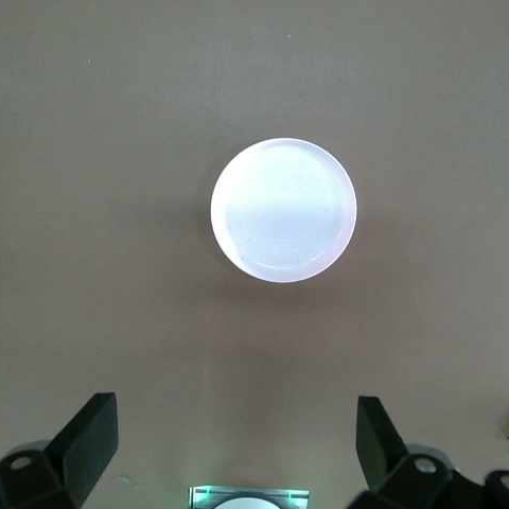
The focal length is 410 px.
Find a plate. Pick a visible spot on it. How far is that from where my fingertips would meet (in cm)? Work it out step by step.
Where the fingertips would meet: pixel (240, 405), depth ≈ 16.4 cm
Plate: pixel (282, 200), depth ≈ 52.8 cm
Ahead = object depth − fingertip depth = 52.8 − 16.4 = 36.4 cm
Right of the fingertips ≈ 3.0 cm
Down from the fingertips ≈ -13.1 cm
Total distance = √(ahead² + right² + down²) = √(36.4² + 3.0² + (-13.1)²) = 38.8 cm
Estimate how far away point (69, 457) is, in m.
0.114
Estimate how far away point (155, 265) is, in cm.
55.4
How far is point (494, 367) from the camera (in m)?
0.603
